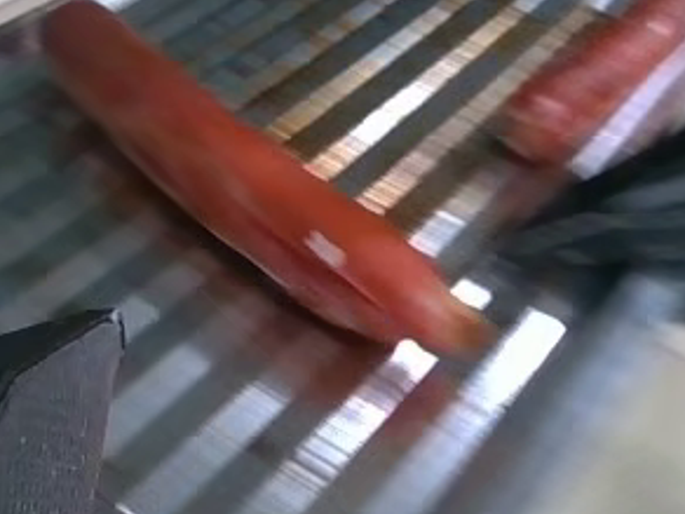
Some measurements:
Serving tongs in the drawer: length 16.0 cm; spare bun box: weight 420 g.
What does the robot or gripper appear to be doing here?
It seems to be handling sausages on a ridged metal grill or roller surface.

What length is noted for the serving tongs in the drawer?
16.0 cm

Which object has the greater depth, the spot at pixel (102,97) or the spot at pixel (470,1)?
The spot at pixel (470,1)

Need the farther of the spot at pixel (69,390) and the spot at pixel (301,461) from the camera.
The spot at pixel (301,461)

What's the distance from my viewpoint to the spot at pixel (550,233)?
16.6 cm

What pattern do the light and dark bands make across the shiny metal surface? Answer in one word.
Stripes

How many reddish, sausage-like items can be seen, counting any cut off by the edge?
Two

